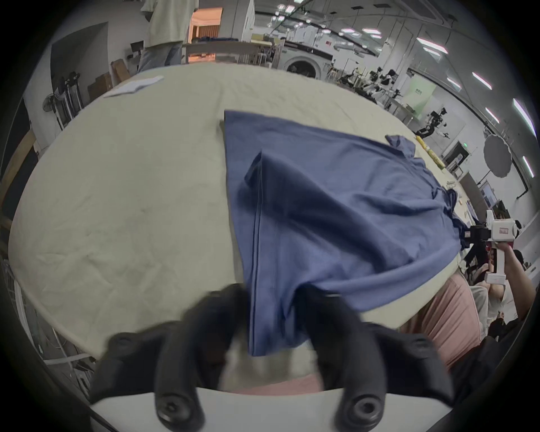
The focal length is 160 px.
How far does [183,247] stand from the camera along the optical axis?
0.119m

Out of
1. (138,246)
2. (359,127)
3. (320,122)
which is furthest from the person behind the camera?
(359,127)

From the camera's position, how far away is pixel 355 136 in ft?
0.998

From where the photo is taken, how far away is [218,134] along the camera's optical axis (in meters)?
0.200

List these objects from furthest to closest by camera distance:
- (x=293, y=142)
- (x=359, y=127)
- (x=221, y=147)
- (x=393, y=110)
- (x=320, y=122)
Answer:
1. (x=393, y=110)
2. (x=359, y=127)
3. (x=320, y=122)
4. (x=293, y=142)
5. (x=221, y=147)

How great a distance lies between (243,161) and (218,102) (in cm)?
19.4

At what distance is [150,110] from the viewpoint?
209 mm

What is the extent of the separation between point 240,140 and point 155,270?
184mm

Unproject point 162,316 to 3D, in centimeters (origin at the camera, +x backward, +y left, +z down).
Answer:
(-8.8, 8.2, 7.7)

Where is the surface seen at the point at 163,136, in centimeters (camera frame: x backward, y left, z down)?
(-17.7, 15.4, -11.5)

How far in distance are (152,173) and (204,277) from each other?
12.8cm

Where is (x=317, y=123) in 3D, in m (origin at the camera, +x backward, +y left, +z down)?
(-0.291, -0.098, -0.197)

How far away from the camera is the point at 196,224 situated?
0.131 m

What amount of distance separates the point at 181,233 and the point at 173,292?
1.95 inches

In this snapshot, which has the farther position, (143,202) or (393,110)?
(393,110)

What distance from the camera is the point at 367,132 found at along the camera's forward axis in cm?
36.2

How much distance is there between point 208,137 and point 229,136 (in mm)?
30

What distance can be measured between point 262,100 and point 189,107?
0.161 meters

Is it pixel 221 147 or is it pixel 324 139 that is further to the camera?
pixel 324 139

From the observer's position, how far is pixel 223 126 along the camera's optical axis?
21.2 centimetres

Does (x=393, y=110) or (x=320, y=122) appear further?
(x=393, y=110)

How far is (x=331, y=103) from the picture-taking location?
0.425 m

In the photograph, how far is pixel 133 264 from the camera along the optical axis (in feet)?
0.312
